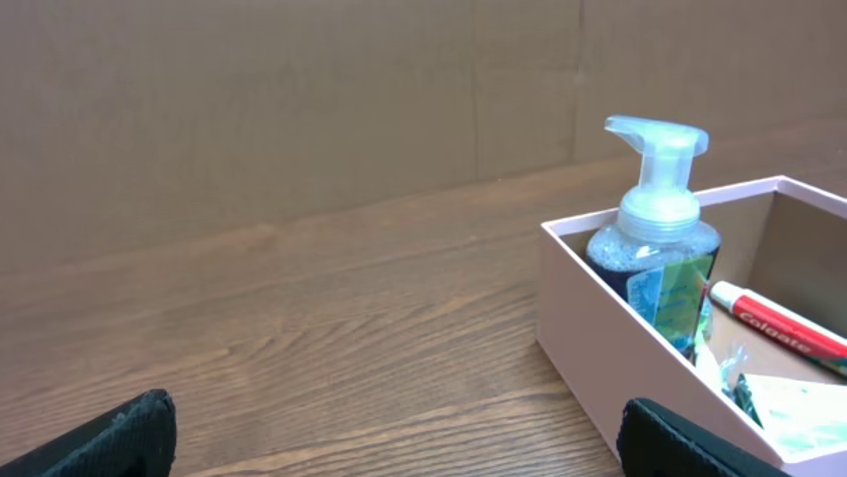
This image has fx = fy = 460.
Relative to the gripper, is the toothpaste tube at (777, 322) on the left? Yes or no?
No
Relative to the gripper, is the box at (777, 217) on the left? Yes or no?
No
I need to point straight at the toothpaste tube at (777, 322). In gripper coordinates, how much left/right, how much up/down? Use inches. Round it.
Right: 10in, down: 4in.
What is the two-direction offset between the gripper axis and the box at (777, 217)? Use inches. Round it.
Right: 11in, down: 2in.
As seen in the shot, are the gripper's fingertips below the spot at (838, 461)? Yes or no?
No.
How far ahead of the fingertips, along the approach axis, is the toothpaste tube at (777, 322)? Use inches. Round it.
Approx. 7in.
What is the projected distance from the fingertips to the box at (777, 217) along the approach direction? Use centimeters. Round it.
Roughly 24cm.
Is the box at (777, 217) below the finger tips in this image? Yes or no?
No.
